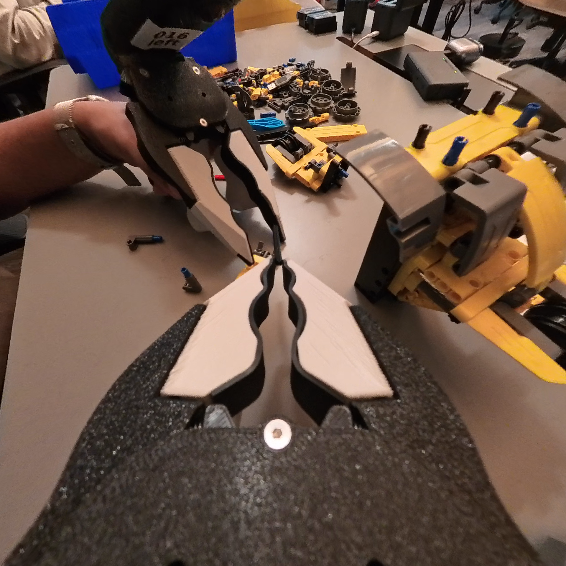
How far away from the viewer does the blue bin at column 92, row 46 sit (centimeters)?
38.1
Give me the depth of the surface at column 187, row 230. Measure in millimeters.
251
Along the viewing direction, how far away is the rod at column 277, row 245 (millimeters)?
161
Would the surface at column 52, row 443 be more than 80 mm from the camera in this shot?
Yes
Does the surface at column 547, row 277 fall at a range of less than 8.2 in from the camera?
Yes
